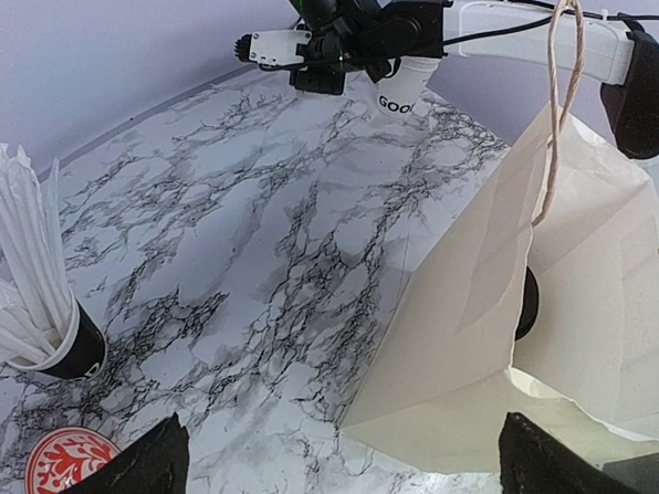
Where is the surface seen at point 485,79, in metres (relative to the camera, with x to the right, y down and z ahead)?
(0.311, -0.337, 0.651)

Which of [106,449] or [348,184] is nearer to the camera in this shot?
[106,449]

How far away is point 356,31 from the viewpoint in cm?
33.8

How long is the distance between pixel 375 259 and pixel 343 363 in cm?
13.6

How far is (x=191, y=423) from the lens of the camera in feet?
1.040

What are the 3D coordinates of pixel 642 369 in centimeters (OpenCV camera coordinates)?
(18.2, 7.2, 15.6)

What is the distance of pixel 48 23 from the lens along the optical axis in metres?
0.312

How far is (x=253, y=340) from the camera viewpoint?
14.67 inches

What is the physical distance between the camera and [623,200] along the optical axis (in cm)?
23.5

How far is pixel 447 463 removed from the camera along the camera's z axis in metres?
0.251

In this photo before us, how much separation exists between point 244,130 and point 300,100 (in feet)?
0.395

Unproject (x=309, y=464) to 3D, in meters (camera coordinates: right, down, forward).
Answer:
(-0.021, 0.208, 0.316)

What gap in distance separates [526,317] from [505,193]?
0.143 meters

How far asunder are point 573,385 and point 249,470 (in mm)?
287

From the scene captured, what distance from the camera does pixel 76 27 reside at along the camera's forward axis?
1.143 feet

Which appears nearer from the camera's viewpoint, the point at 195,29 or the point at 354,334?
the point at 354,334

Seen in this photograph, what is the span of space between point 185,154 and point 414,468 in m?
0.483

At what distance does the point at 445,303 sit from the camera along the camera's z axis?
0.225 meters

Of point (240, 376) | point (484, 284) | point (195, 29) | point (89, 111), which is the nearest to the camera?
point (484, 284)

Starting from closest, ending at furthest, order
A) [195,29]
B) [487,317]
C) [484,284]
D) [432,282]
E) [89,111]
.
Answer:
[487,317] < [484,284] < [432,282] < [89,111] < [195,29]

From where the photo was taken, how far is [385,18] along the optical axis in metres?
0.313

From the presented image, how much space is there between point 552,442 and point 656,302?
0.181m

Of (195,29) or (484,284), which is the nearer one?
(484,284)
